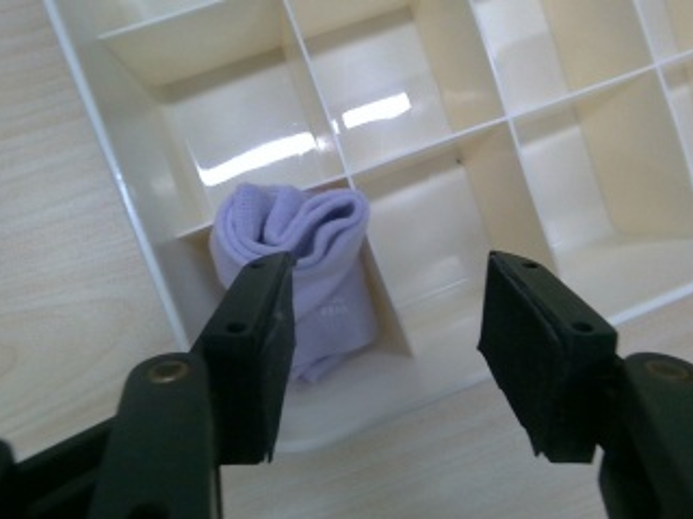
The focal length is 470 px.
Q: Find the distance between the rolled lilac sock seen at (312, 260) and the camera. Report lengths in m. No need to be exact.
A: 0.13 m
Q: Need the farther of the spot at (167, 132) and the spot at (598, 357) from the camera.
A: the spot at (167, 132)
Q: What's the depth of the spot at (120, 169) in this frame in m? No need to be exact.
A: 0.12 m
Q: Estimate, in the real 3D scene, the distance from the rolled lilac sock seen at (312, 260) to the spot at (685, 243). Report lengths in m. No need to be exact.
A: 0.14 m
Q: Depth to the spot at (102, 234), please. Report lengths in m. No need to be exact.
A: 0.19 m
